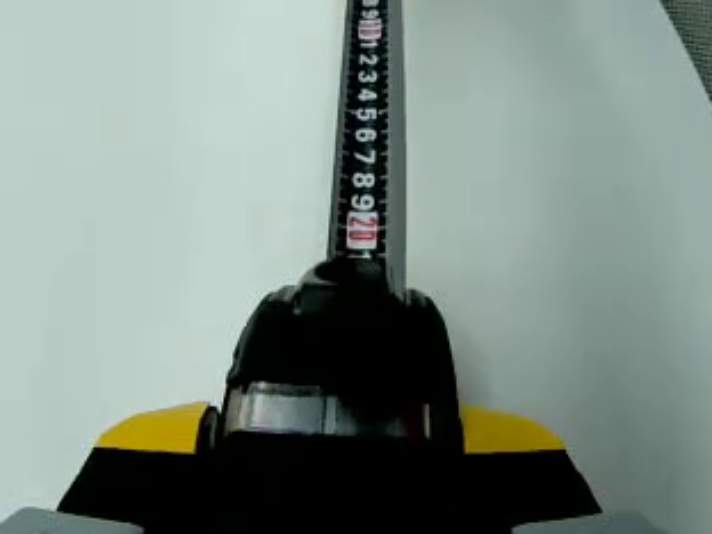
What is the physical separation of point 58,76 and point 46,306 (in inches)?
5.31

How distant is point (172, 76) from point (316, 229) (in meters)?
0.110

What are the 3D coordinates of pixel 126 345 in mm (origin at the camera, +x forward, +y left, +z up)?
(164, 84, -32)

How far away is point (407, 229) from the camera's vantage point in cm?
17.7

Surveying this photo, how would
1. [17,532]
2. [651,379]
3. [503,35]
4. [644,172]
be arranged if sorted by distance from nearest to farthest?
[17,532], [651,379], [644,172], [503,35]

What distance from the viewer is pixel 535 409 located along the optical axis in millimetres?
156

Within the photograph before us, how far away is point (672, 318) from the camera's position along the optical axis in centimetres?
16.0

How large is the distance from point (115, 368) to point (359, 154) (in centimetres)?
12.6

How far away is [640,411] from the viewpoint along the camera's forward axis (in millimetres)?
153

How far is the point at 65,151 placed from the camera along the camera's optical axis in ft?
0.644

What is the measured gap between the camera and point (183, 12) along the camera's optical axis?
8.93 inches

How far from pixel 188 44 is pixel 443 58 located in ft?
0.423

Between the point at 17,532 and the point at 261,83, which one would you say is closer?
the point at 17,532

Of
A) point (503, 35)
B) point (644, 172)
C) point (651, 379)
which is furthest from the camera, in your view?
point (503, 35)

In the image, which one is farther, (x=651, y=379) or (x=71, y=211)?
(x=71, y=211)

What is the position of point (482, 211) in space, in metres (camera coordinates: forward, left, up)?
(0.177, -0.048, 0.020)

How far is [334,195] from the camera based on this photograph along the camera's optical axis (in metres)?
0.183

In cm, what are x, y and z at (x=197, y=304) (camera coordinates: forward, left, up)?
(17.1, 5.8, -1.5)

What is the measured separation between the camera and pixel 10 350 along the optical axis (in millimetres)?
162

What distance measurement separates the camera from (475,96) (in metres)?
0.197

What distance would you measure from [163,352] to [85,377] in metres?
0.034
